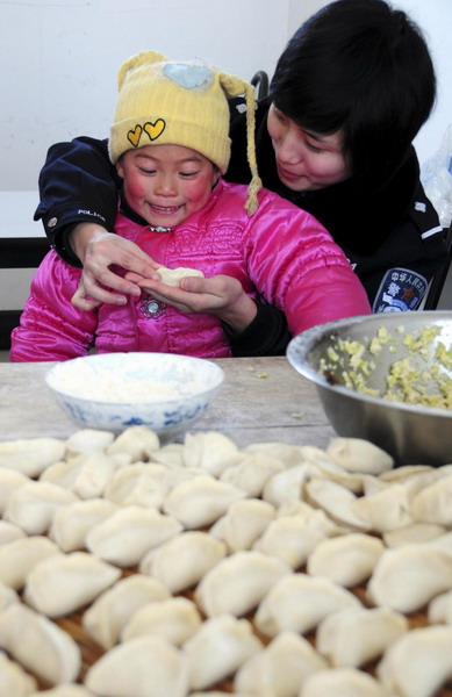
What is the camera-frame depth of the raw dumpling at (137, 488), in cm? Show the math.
Edges: (105, 487), (169, 487)
Physical size parallel to the image plane ≈ 5.9 cm
Size in the image = 169 - 105 = 64 px
Focal length ≈ 770 px
Depth = focal length · physical size / size in the image = 770 · 5.9 / 64 = 71.0 cm
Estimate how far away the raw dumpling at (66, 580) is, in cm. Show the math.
Edges: (26, 602), (105, 562)
Physical size parallel to the image plane ≈ 6.8 cm
Size in the image = √((105 - 26)² + (602 - 562)²) = 89 px
Depth = focal length · physical size / size in the image = 770 · 6.8 / 89 = 58.8 cm
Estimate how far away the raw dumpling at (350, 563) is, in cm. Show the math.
Edges: (308, 560), (378, 560)
Physical size parallel to the image plane ≈ 5.7 cm
Size in the image = 378 - 308 = 70 px
Depth = focal length · physical size / size in the image = 770 · 5.7 / 70 = 62.7 cm
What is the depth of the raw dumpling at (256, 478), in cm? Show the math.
Edges: (220, 478), (284, 466)
Physical size parallel to the image plane ≈ 6.3 cm
Size in the image = √((284 - 220)² + (478 - 466)²) = 65 px
Depth = focal length · physical size / size in the image = 770 · 6.3 / 65 = 74.6 cm
